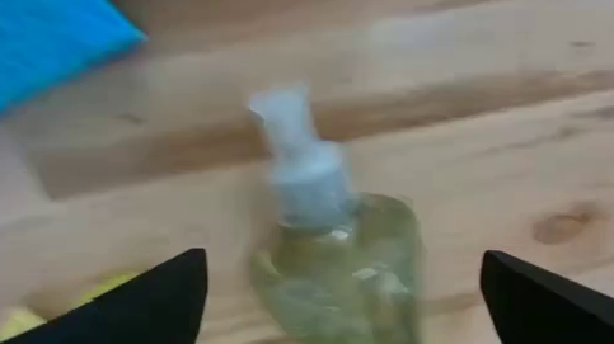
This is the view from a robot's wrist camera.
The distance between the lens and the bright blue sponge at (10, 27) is 5 in.
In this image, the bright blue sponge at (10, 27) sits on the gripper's left.
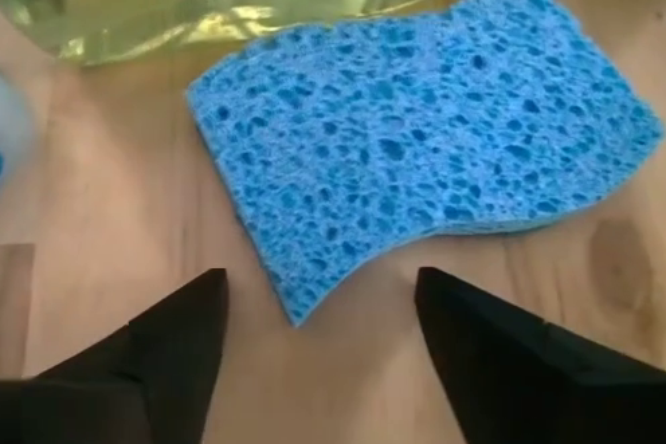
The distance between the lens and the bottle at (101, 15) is 5 in.
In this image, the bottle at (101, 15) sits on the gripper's left.
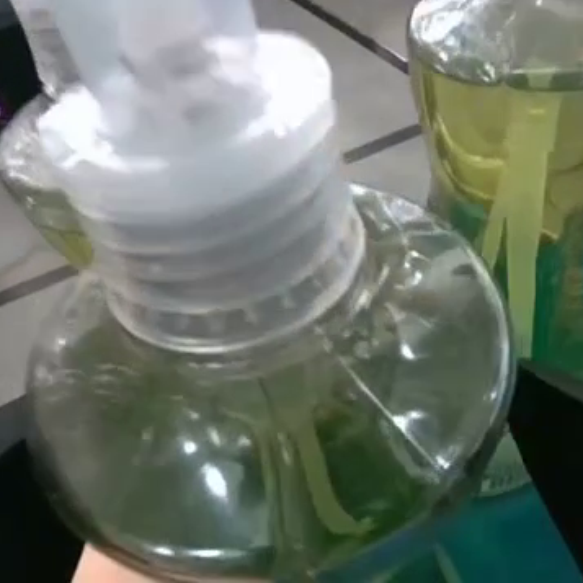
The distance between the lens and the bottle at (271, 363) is 3 in.
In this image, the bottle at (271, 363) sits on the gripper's left.
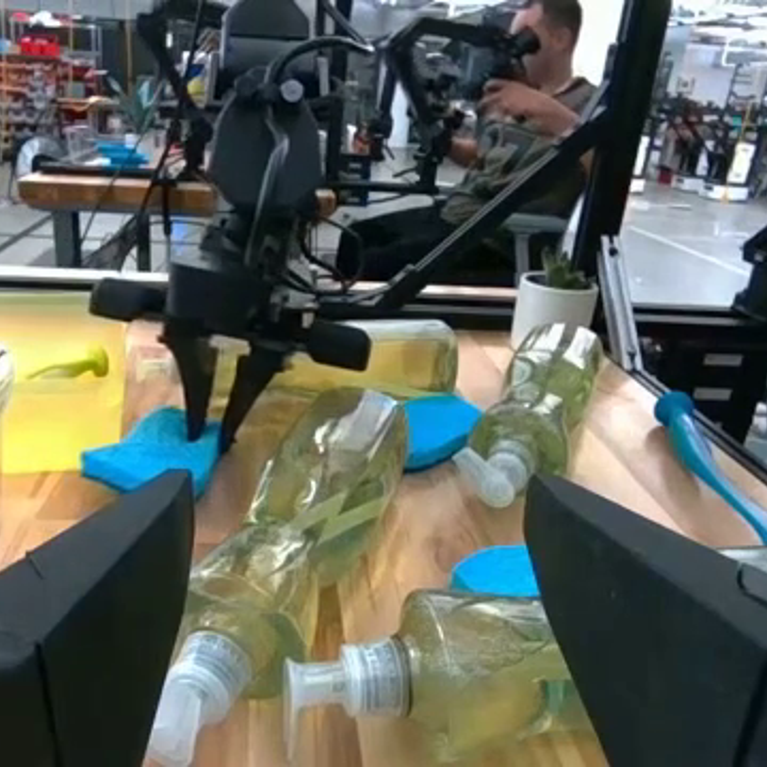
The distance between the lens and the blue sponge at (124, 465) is 17 in.
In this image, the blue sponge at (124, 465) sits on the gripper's left.
